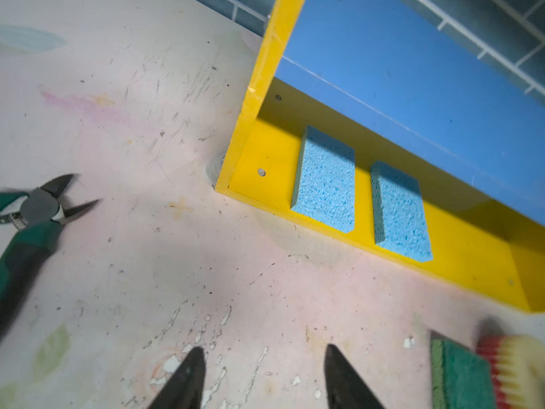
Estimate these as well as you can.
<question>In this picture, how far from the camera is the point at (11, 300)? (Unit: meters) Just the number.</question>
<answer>0.135</answer>
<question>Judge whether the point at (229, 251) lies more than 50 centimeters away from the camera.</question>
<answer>no</answer>
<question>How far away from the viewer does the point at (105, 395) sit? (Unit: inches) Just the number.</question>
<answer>5.6</answer>
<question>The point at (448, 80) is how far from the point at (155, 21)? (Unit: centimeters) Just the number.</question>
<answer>35.5</answer>
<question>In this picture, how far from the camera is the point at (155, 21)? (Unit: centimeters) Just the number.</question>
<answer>32.2</answer>
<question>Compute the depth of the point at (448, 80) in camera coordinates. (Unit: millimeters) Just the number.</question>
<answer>223</answer>
